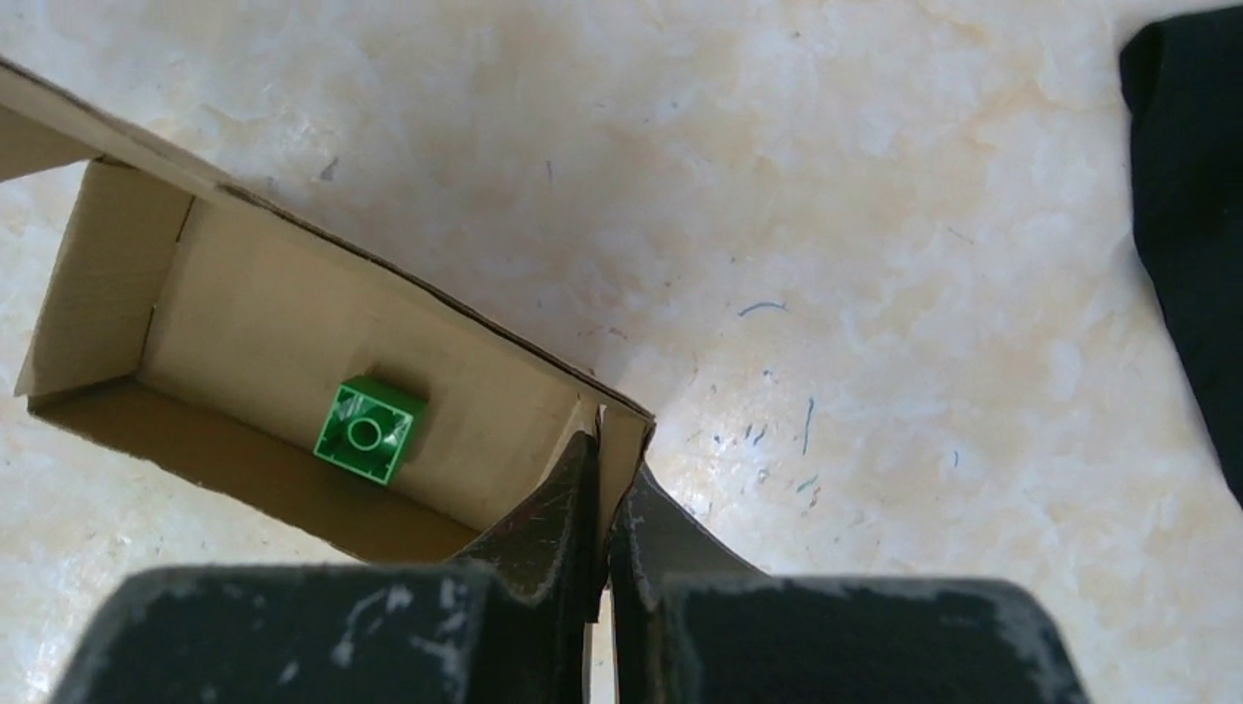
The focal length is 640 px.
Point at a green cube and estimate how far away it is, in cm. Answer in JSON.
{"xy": [373, 418], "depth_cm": 24.9}
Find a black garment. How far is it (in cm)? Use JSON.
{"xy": [1180, 62], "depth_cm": 23.1}
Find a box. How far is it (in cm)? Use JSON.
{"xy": [222, 308], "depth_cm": 26.3}
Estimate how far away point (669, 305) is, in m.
0.265
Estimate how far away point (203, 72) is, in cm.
25.5
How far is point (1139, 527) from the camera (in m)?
0.275
